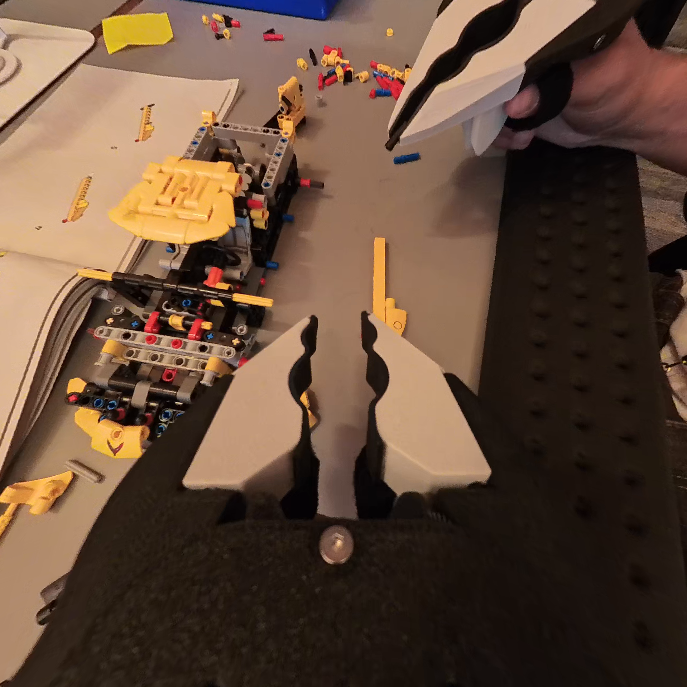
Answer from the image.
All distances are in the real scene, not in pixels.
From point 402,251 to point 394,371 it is 16 cm.
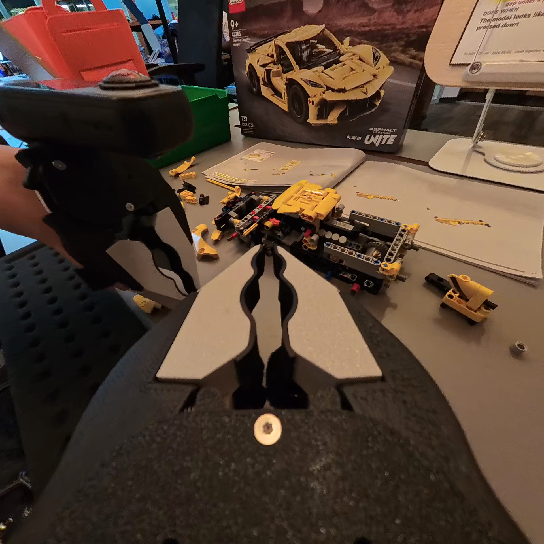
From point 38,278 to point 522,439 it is 46 cm.
